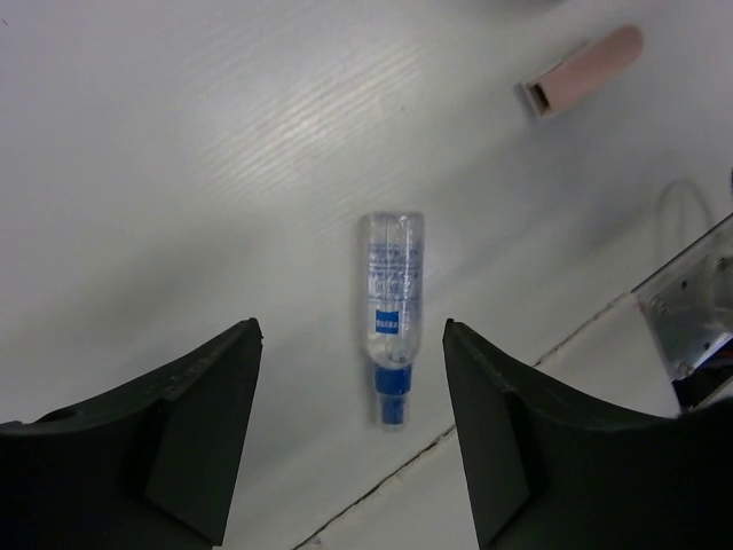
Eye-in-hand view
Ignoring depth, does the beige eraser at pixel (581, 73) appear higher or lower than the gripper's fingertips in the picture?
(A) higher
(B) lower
A
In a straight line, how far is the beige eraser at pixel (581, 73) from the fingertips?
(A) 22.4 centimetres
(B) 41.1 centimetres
A
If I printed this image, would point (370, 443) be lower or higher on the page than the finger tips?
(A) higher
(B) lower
B
